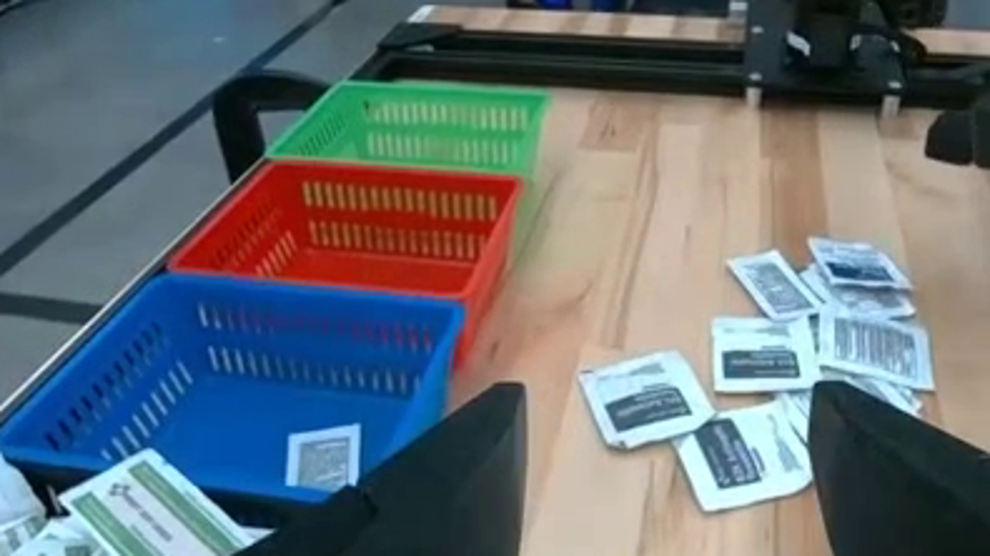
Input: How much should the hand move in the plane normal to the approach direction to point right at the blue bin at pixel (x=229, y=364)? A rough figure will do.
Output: left 19 cm and down 12 cm
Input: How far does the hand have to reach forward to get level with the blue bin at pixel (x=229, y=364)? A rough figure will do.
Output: approximately 26 cm
